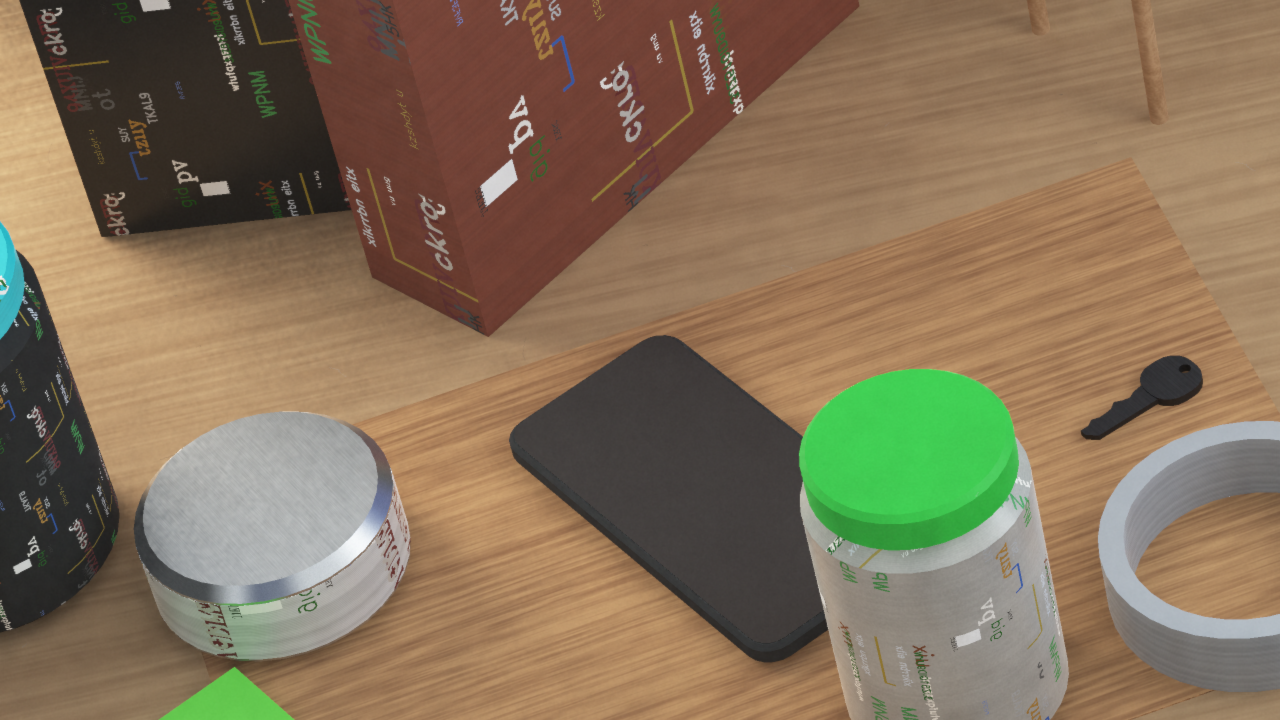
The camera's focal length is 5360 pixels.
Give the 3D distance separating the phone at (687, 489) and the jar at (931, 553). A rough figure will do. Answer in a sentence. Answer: The Euclidean distance from the phone at (687, 489) to the jar at (931, 553) measures 0.2 m.
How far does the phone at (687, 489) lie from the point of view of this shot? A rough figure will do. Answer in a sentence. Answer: Along the camera's viewing axis, the phone at (687, 489) is 1.7 m out.
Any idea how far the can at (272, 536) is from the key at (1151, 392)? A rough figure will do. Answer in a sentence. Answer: The can at (272, 536) and the key at (1151, 392) are 0.3 m apart.
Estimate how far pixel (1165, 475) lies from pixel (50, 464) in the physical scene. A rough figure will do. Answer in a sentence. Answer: Between pixel (50, 464) and pixel (1165, 475), the distance is 0.4 m.
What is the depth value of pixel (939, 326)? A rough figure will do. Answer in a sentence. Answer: Pixel (939, 326) is at a depth of 1.8 m.
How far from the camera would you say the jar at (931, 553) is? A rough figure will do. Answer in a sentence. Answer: The camera is separated from the jar at (931, 553) by 1.6 m.
